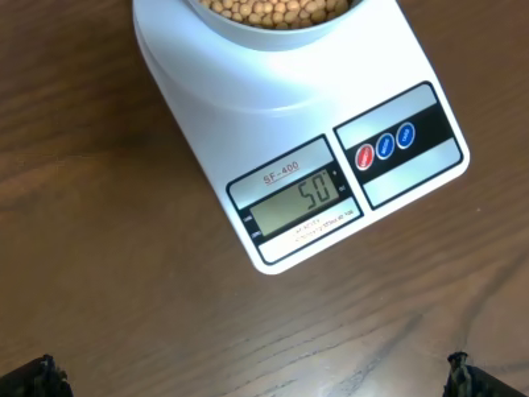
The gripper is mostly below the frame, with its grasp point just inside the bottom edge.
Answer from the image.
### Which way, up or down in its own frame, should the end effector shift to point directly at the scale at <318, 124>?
up

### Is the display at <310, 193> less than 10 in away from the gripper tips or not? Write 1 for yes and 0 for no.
1

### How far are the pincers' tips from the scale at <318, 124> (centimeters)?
19.2 cm

